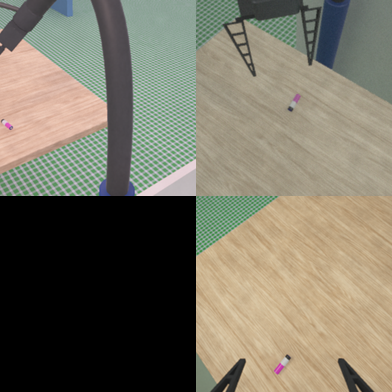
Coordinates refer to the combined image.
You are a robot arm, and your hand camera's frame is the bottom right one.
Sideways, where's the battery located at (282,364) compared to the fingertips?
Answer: Left 21 millimeters
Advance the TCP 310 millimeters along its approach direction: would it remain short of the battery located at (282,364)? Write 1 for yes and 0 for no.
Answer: 0
